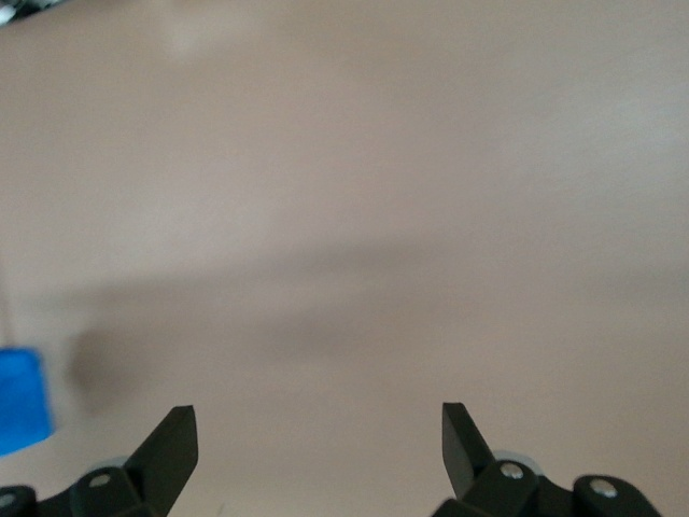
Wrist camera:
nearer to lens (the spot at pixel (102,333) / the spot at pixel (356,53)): the spot at pixel (356,53)
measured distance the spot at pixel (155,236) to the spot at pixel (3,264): 28.2 centimetres
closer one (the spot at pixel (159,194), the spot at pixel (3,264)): the spot at pixel (159,194)
